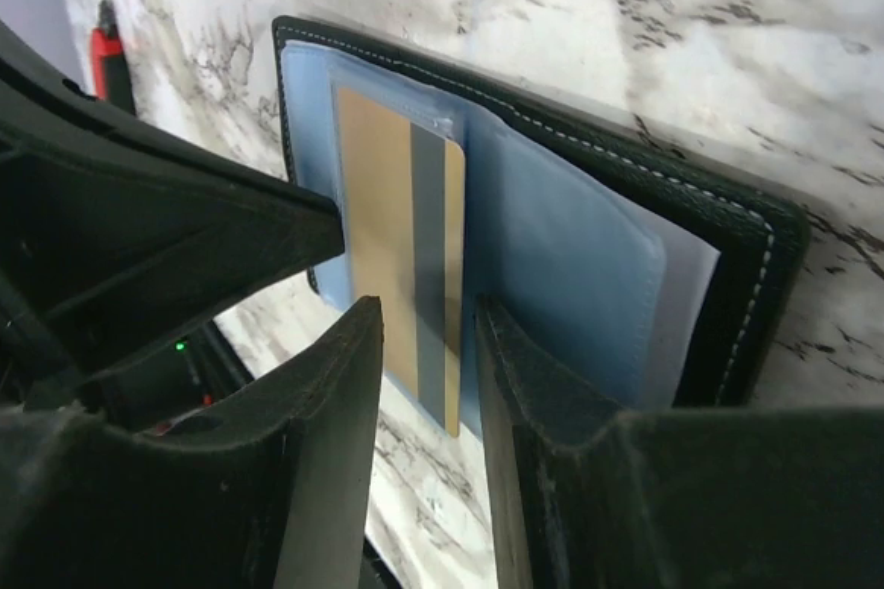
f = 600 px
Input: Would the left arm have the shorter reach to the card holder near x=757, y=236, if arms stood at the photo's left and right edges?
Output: no
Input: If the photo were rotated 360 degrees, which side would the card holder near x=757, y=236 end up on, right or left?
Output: right
